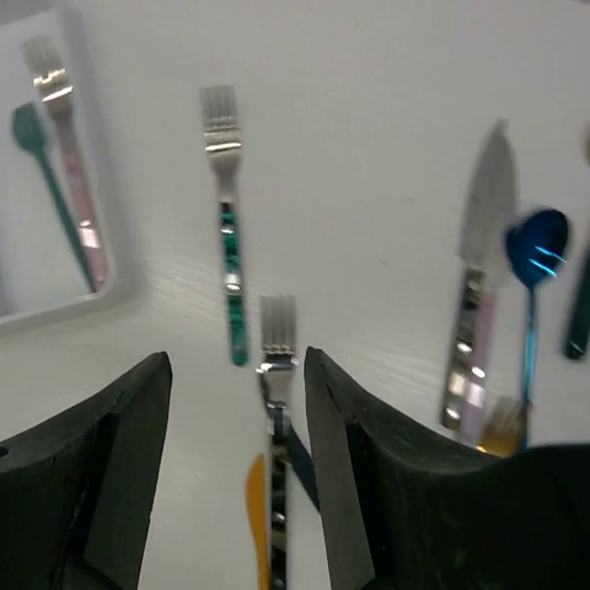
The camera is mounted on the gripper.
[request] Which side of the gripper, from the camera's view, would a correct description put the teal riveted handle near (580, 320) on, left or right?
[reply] right
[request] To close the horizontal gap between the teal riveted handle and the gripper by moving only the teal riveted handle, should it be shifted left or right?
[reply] left
